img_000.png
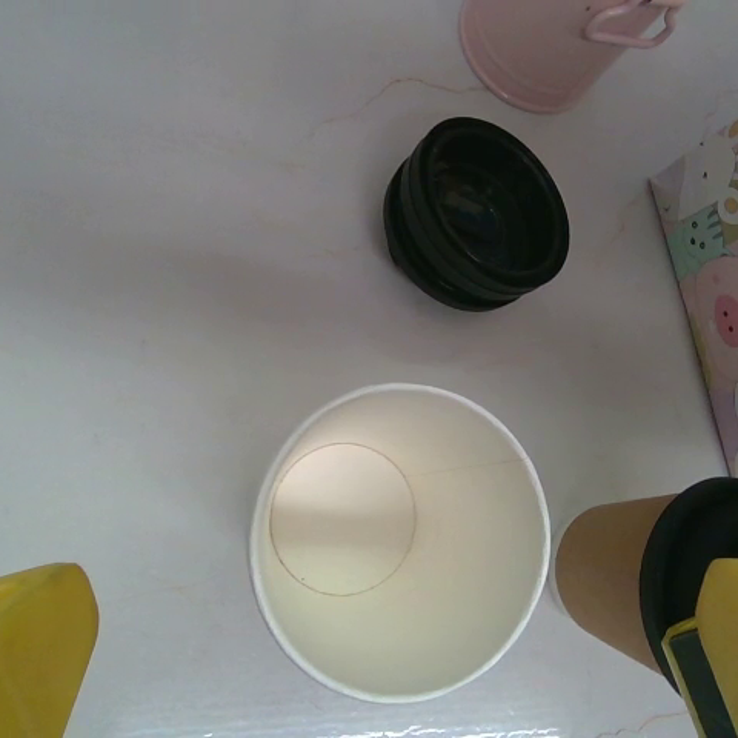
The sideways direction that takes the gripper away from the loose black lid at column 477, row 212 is left.
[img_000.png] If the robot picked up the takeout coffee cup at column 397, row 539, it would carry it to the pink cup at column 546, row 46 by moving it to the right in the frame.
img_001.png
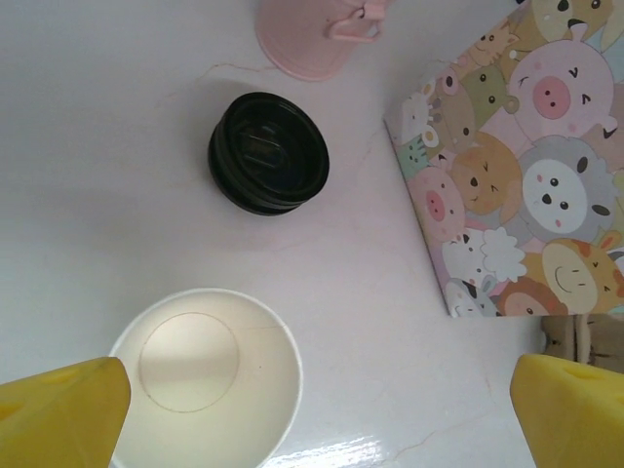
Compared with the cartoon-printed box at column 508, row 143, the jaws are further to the left in the image.
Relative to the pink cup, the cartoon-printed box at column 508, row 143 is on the right in the image.
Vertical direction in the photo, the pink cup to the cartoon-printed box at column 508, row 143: down.
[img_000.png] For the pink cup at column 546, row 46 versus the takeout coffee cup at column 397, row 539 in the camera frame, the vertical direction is up.
